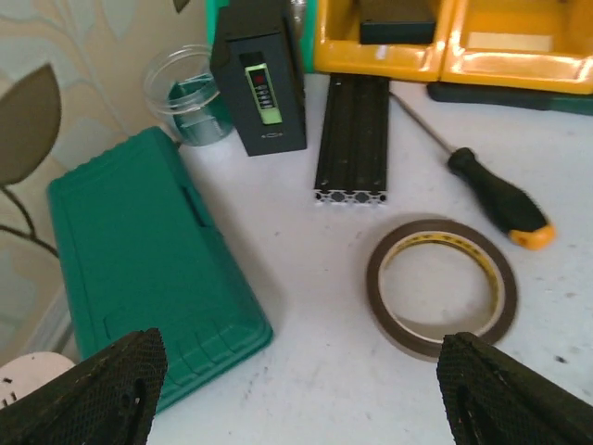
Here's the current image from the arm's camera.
Query: can u tell if the screwdriver at <510, 208> is left or right of gripper
Result: right
Query: can u tell if the brown tape roll at <446, 232> is left or right of gripper
Result: right
Query: Along the gripper's forward direction, how far do the fingertips have left to the screwdriver at <510, 208>?
Result: 16.3 centimetres
